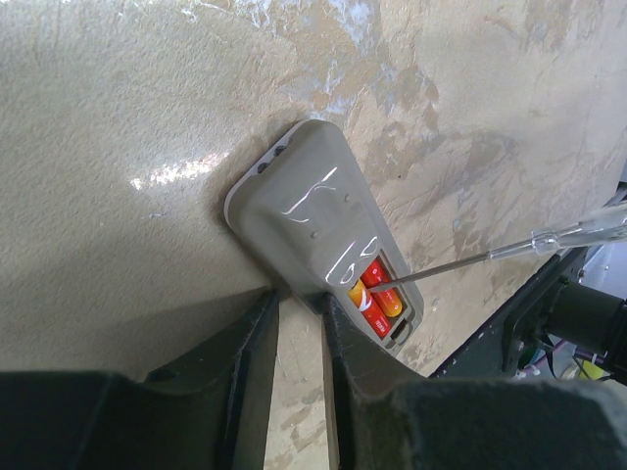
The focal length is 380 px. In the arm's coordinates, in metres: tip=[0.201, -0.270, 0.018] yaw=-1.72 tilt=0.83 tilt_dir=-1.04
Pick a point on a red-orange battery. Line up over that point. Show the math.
Red-orange battery: at (375, 274)
Going straight down, the gripper lands at: (298, 301)
Gap right in the picture ~ 0.035 m
Gap up in the picture ~ 0.004 m
Picture right, in the arm's axes = (cos(yaw), sin(yaw)) = (cos(-1.72), sin(-1.72)) = (-0.149, -0.989)
Picture up, in the arm's axes = (-sin(yaw), cos(yaw)) = (0.989, -0.149)
Move = gap right * picture right + gap up * picture up = 0.035 * (-0.149, -0.989) + 0.004 * (0.989, -0.149) = (-0.001, -0.035) m
Goal = tip + move = (0.201, -0.270) + (-0.001, -0.035) = (0.200, -0.305) m
Distance to move = sqrt((-0.001)**2 + (-0.035)**2) = 0.035 m
Lined up before moving (within 0.02 m)? 0.035 >= 0.02, so no
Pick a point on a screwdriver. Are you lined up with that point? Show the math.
Screwdriver: at (603, 225)
Going straight down, the gripper lands at: (298, 301)
Gap right in the picture ~ 0.095 m
Gap up in the picture ~ 0.029 m
Picture right, in the arm's axes = (cos(yaw), sin(yaw)) = (cos(-1.72), sin(-1.72)) = (-0.149, -0.989)
Picture up, in the arm's axes = (-sin(yaw), cos(yaw)) = (0.989, -0.149)
Move = gap right * picture right + gap up * picture up = 0.095 * (-0.149, -0.989) + 0.029 * (0.989, -0.149) = (0.015, -0.098) m
Goal = tip + move = (0.201, -0.270) + (0.015, -0.098) = (0.216, -0.368) m
Distance to move = sqrt(0.015**2 + (-0.098)**2) = 0.099 m
Lined up (within 0.02 m)? 0.099 >= 0.02, so no
